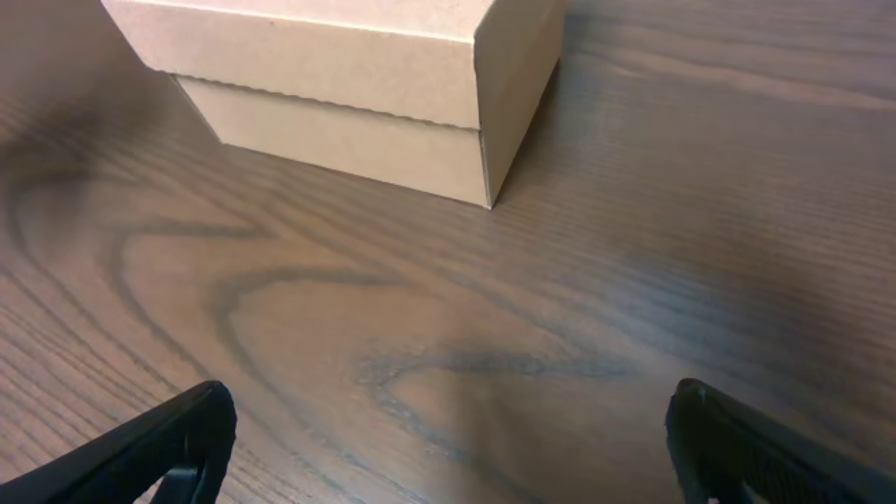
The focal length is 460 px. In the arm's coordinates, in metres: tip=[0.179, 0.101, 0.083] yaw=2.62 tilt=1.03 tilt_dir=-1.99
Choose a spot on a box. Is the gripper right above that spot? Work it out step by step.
Box: pixel (381, 90)
Spot straight below the gripper: (485, 478)
Gap right in the picture ≈ -0.030 m
Gap up in the picture ≈ 0.132 m
Picture right, in the arm's axes = (cos(yaw), sin(yaw)) = (cos(2.62), sin(2.62)) = (-0.867, 0.498)
Picture up, in the arm's axes = (-sin(yaw), cos(yaw)) = (-0.498, -0.867)
Move = gap right × picture right + gap up × picture up = -0.030 × (-0.867, 0.498) + 0.132 × (-0.498, -0.867) = (-0.040, -0.129) m
Target = tip + move = (0.179, 0.101) + (-0.040, -0.129) = (0.139, -0.028) m
Distance to move = √((-0.040)² + (-0.129)²) = 0.135 m
Lined up (within 0.02 m)? 0.135 ≥ 0.02, so no
